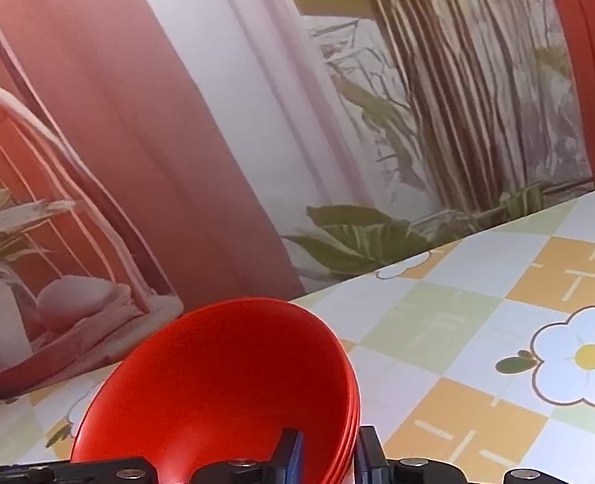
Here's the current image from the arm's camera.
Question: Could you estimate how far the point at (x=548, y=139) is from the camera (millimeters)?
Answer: Around 405 millimeters.

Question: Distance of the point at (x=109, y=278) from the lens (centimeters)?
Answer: The depth is 46.5 centimeters.

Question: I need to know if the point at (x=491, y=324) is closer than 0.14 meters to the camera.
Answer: no

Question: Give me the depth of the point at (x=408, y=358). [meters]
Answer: Around 0.243 meters.

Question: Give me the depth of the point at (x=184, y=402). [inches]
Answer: Estimated at 7.8 inches.

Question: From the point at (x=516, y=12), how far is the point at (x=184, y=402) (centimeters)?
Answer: Somewhere around 36.5 centimeters.

